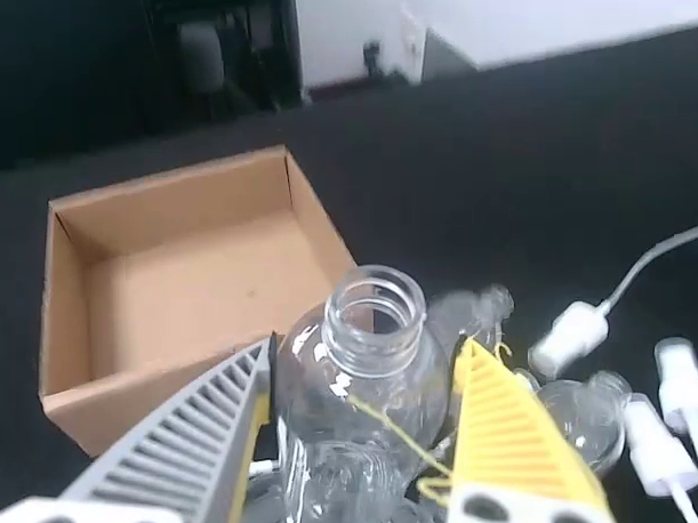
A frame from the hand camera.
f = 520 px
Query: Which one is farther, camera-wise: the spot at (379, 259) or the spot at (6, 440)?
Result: the spot at (379, 259)
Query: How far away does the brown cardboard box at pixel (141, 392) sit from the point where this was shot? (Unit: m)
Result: around 0.235 m
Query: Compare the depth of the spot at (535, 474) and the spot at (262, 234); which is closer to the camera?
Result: the spot at (535, 474)
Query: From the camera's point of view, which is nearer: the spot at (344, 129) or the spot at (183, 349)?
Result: the spot at (183, 349)
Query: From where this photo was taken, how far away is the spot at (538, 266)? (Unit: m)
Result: around 0.341 m
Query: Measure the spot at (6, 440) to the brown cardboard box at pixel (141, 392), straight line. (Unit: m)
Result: around 0.107 m
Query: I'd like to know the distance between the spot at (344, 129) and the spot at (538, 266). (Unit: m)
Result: around 0.223 m
